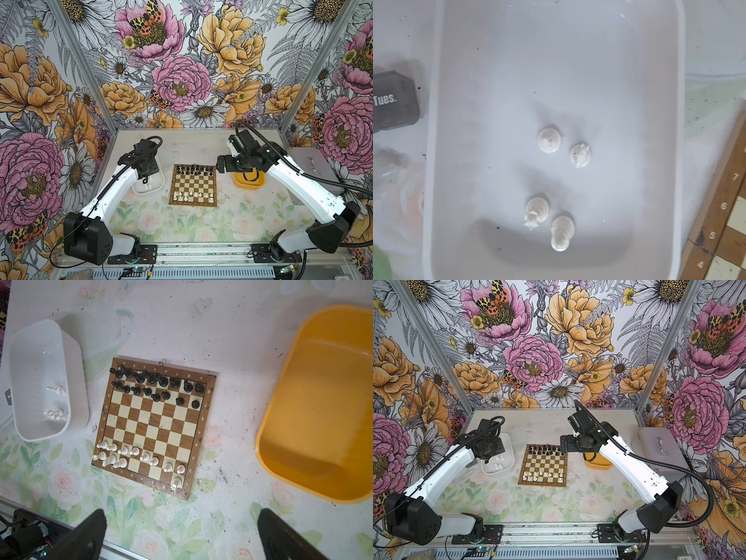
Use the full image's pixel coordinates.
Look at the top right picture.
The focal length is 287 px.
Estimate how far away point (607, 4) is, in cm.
24.8
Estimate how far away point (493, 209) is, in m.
0.24
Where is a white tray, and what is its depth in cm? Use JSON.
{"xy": [555, 24], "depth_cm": 25.0}
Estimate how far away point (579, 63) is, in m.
0.25
